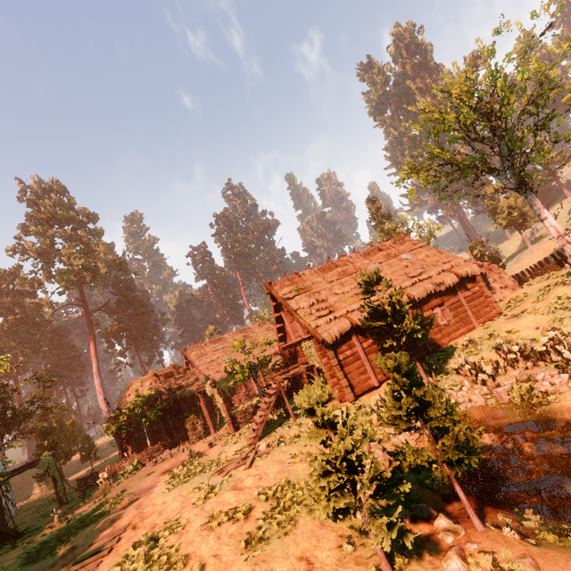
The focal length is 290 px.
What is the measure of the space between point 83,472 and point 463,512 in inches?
1596

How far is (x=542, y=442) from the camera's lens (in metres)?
8.27

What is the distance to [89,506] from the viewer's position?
631 inches

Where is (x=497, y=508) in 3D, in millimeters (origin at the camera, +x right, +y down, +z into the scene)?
(4923, 5172, 6633)

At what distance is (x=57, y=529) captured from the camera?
14.1 metres

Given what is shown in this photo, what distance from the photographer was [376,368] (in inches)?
600

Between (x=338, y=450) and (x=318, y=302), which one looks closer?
(x=338, y=450)

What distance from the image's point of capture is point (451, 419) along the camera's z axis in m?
5.86

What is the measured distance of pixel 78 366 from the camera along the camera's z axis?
5975 centimetres

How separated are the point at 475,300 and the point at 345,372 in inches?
404

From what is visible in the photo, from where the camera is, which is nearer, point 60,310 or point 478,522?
point 478,522

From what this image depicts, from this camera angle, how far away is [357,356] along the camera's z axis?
1514cm

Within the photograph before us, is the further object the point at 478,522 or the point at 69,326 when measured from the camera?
the point at 69,326

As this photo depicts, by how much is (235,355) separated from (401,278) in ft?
72.2

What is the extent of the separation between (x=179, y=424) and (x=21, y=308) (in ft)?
180

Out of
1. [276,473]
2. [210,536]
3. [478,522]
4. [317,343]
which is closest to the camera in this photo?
[478,522]

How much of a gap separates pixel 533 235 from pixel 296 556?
68.5 m

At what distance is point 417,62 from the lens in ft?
239

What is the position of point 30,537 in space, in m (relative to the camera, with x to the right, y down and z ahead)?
(-13.33, 13.19, 14.94)

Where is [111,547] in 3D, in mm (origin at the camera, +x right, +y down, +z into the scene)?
(-5976, 8971, 9781)

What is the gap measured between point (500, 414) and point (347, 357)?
6.60 meters

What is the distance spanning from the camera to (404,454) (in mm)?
5918

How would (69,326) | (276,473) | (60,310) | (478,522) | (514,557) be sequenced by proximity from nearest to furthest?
(514,557) < (478,522) < (276,473) < (69,326) < (60,310)
